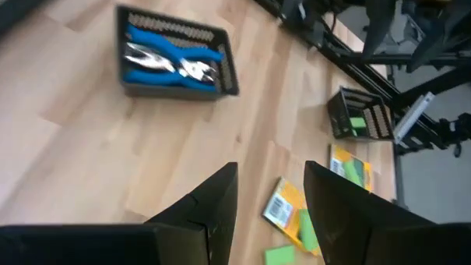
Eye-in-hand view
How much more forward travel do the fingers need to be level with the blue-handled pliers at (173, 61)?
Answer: 0.251 metres
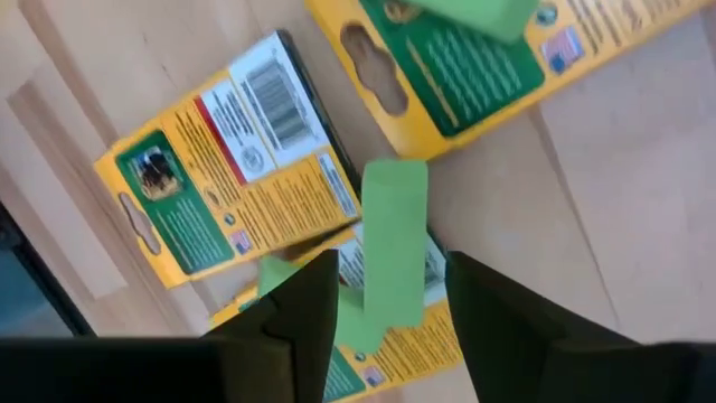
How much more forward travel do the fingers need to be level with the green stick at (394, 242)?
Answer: 0.012 metres
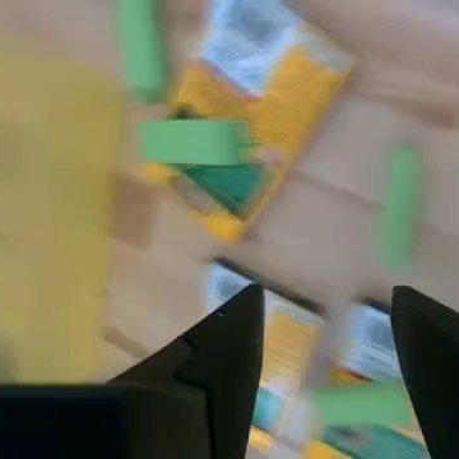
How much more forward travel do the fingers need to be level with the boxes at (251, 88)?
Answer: 0.113 metres
